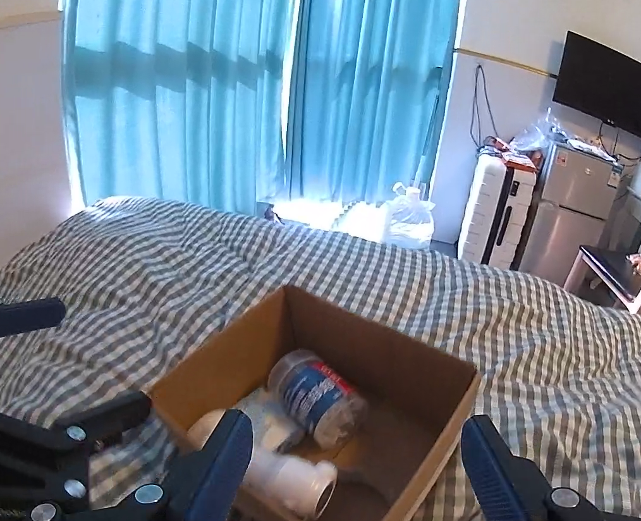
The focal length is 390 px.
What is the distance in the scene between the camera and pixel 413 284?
0.59 metres

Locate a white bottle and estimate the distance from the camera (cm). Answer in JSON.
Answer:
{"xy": [294, 476], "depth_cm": 26.3}

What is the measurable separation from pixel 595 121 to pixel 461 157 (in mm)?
839

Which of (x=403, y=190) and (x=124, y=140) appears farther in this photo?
(x=403, y=190)

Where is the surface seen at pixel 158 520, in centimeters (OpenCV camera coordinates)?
(-3.6, 5.2, 6.3)

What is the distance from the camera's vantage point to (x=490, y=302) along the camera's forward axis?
52.7 cm

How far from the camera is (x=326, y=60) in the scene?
211.2 centimetres

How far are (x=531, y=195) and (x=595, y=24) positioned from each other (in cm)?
115.5

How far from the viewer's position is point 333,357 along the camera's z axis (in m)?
0.41

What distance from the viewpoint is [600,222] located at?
5.371 ft

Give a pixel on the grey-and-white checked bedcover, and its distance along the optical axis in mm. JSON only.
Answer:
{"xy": [579, 398], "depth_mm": 384}

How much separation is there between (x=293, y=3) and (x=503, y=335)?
2183mm

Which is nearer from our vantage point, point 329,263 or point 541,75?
point 329,263

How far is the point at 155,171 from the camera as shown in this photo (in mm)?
1277

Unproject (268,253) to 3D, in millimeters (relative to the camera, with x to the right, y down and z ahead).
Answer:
(-90, -13, 680)

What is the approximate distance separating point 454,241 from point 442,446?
2190mm

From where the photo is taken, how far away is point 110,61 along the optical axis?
3.157 ft

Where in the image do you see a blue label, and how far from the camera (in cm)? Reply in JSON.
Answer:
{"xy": [318, 389], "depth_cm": 34.4}

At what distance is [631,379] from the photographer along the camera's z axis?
16.83 inches

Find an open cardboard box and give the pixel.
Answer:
[421, 464]

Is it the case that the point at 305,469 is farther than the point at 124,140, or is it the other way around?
the point at 124,140
